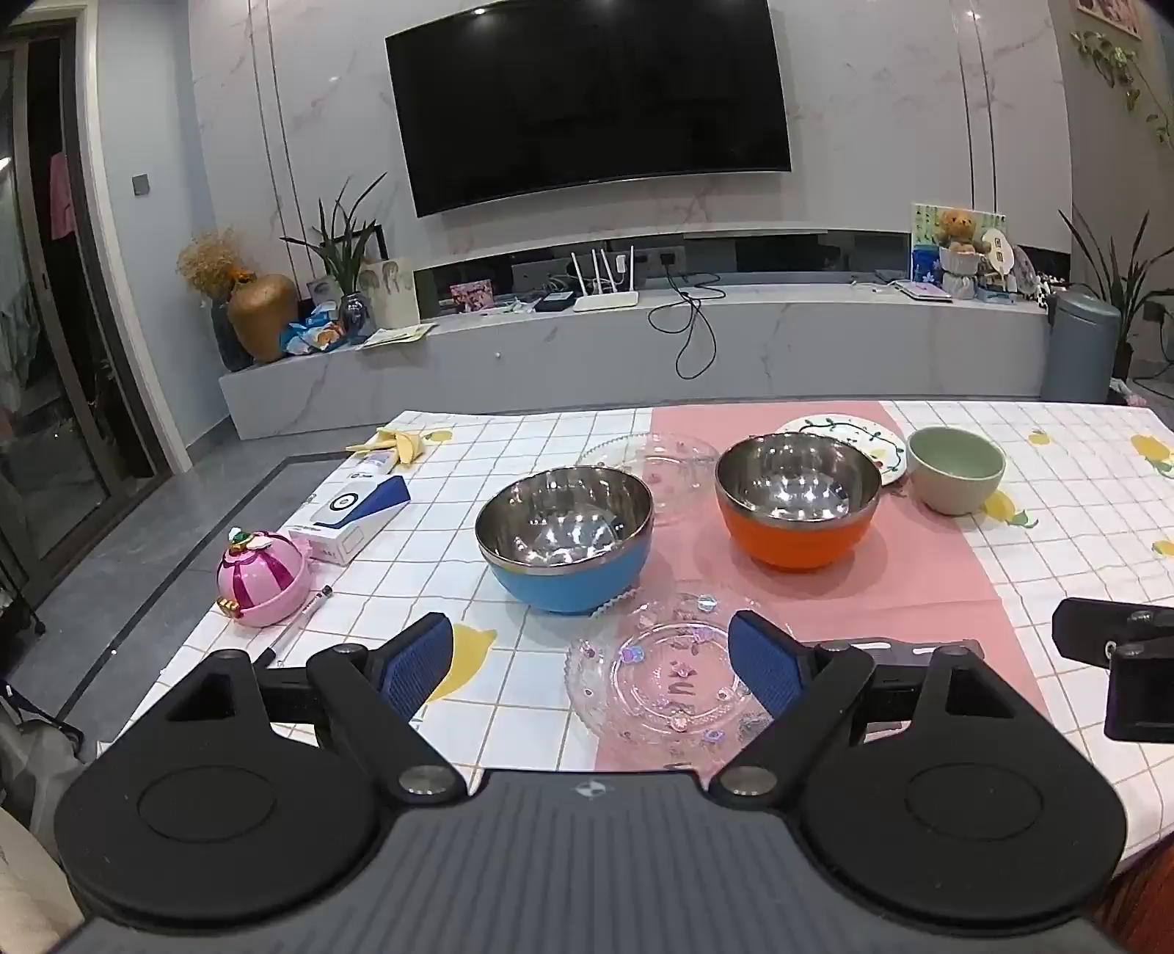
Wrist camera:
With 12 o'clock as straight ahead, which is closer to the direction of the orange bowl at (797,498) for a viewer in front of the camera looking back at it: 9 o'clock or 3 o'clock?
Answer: 9 o'clock.
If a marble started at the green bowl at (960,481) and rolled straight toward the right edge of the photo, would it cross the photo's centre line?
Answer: No.
